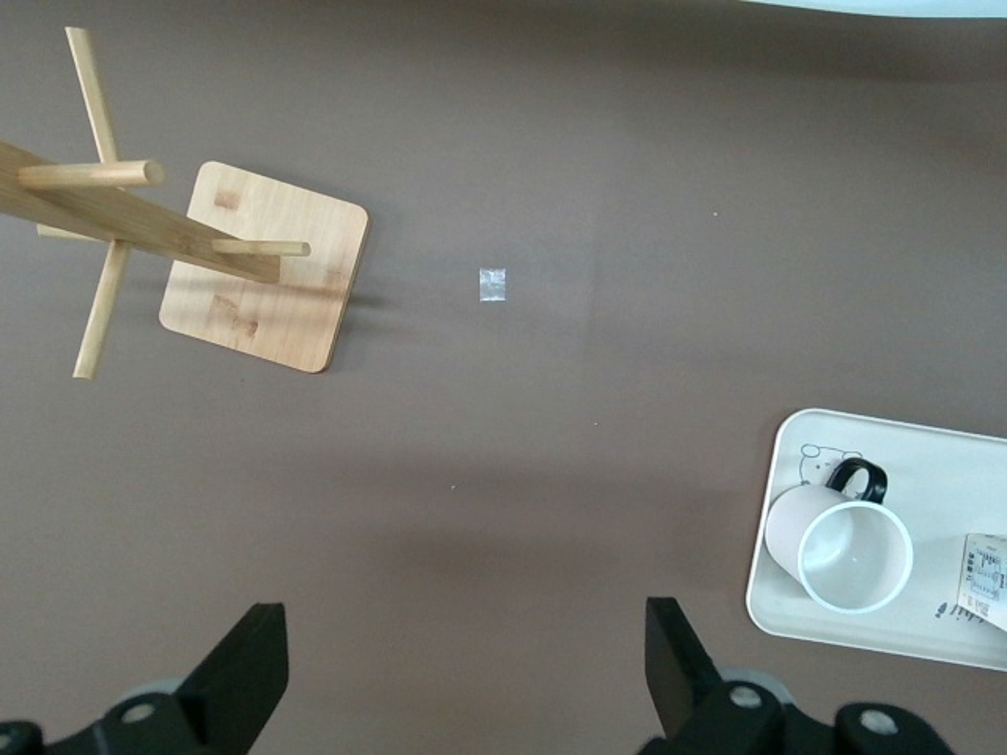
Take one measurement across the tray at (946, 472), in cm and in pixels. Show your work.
Actual span ≈ 22.1 cm
Edges: (873, 650), (908, 425)
Apparent span = √((908 − 873)² + (650 − 425)²) = 228 px
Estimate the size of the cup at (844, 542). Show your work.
Actual span ≈ 9.7 cm
Edges: (789, 572), (896, 515)
Apparent span = √((896 − 789)² + (572 − 515)²) = 121 px
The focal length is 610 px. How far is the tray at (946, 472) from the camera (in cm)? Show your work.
Distance = focal length × actual span / apparent span = 610 × 22.1 / 228 = 59.1 cm
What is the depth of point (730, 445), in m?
0.576
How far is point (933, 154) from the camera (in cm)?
55.8
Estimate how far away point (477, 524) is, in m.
0.580
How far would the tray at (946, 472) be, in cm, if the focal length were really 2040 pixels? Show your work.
Distance = focal length × actual span / apparent span = 2040 × 22.1 / 228 = 197.7 cm
